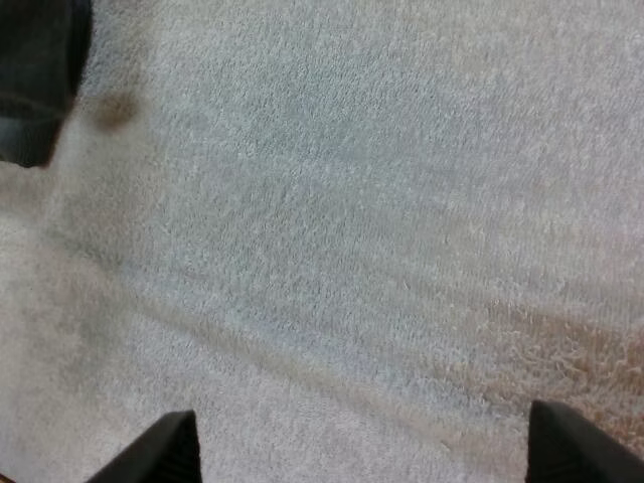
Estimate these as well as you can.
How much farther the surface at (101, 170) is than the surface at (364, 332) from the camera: 9.1 cm.
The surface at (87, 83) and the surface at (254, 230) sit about 18.5 cm from each other.
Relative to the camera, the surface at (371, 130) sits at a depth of 36.6 cm.
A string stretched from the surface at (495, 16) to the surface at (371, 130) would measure 9.1 cm.
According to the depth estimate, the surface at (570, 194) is 31.7 cm from the camera.
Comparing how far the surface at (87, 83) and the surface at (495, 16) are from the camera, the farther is the surface at (87, 83).
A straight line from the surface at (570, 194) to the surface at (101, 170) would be 31.9 cm long.
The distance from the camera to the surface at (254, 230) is 39.4 cm.
